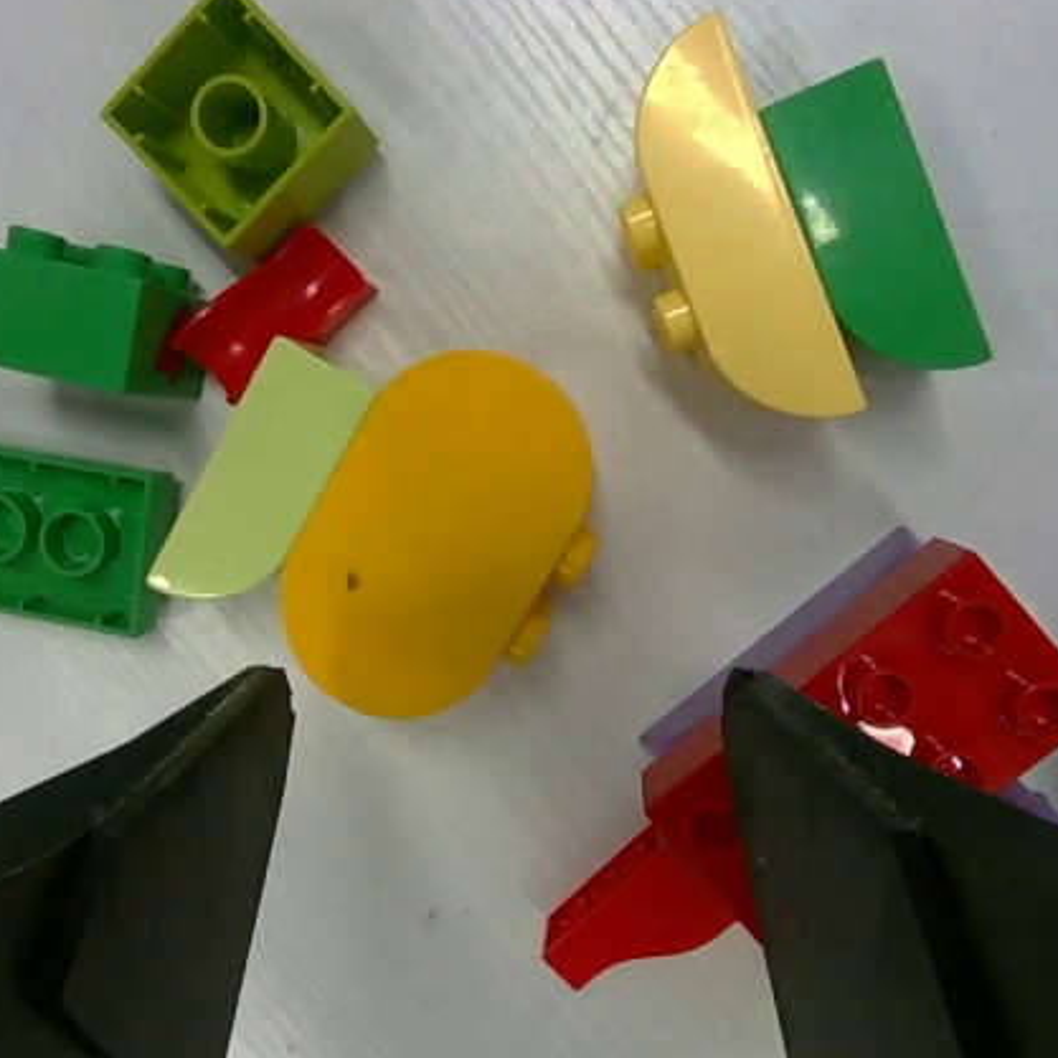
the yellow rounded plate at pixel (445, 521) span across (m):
0.04
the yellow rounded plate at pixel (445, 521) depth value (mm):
158
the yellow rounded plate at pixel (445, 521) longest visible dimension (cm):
6
